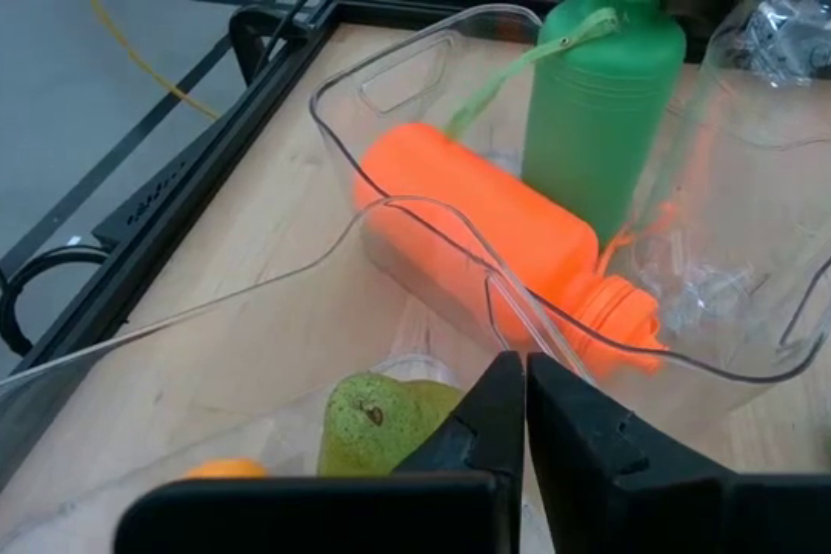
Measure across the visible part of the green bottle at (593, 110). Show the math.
True span ≈ 6.8 cm
Edges: (533, 89), (655, 132)
Span in pixels = √((655 − 533)² + (132 − 89)²) = 129 px
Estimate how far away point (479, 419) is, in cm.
7.4
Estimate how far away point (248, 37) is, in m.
0.46
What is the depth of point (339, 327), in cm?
29.8
